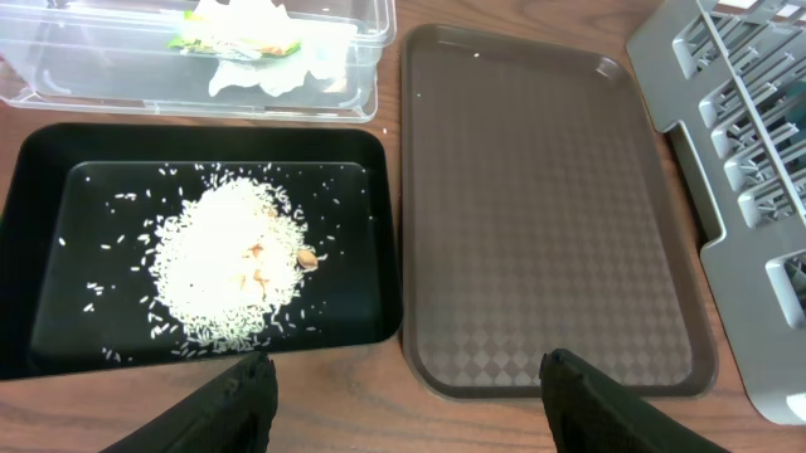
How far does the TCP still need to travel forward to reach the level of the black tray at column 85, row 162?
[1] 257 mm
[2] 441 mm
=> [1]
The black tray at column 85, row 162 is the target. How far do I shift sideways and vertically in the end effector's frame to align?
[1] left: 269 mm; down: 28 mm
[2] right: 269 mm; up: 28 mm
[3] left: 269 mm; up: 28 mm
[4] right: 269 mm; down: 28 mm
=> [1]
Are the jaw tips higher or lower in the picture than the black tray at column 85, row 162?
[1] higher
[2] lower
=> [2]
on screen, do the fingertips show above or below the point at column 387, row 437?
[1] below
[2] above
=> [2]
